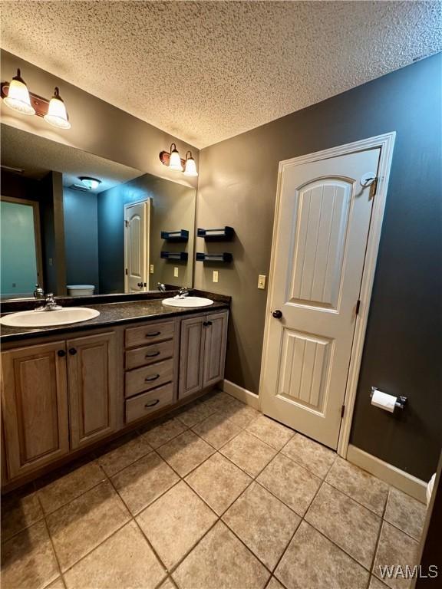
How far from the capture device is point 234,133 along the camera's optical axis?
6.95 ft

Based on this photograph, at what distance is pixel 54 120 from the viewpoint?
1421 millimetres

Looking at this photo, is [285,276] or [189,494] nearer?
[189,494]

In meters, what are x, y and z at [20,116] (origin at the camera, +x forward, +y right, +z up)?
(1.43, -1.23, 1.09)

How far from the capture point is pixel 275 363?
1968 mm

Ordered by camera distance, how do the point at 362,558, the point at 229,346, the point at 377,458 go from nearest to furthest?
1. the point at 362,558
2. the point at 377,458
3. the point at 229,346

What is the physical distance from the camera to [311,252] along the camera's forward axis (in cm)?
171

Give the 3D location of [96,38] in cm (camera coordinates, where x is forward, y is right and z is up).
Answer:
(129, -69, 142)

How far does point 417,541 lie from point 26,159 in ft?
10.1

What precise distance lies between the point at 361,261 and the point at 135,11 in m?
1.80

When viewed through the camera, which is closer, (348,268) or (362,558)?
(362,558)

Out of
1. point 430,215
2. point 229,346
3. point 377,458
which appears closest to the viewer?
point 430,215

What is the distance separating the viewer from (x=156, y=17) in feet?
3.81

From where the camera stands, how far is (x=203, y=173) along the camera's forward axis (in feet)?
7.97

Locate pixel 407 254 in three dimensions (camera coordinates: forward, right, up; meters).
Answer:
(1.34, 1.08, 0.23)

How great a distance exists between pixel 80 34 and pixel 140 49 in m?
0.31

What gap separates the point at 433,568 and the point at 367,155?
1816mm

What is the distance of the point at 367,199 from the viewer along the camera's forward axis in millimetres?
1456

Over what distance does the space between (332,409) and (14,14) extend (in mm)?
2945

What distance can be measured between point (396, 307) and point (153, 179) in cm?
217

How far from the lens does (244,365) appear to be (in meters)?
2.23

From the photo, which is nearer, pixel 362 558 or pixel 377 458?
pixel 362 558

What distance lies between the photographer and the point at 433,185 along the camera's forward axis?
126cm
